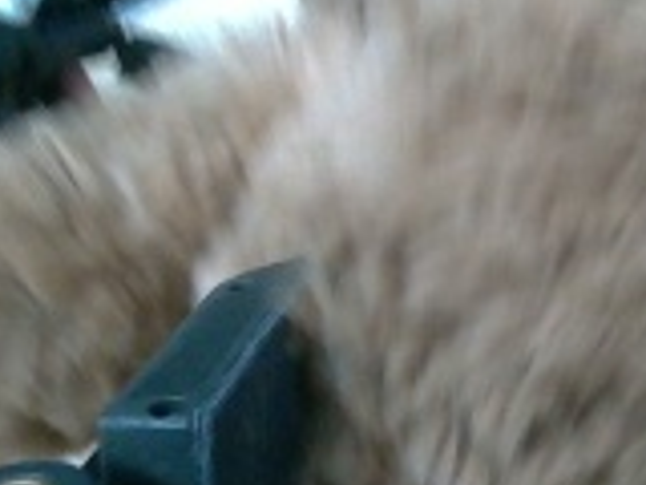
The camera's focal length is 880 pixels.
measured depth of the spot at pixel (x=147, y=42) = 16.0in.
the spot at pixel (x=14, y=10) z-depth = 13.1in.
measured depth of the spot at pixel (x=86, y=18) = 15.6in.
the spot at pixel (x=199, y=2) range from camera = 18.7in.
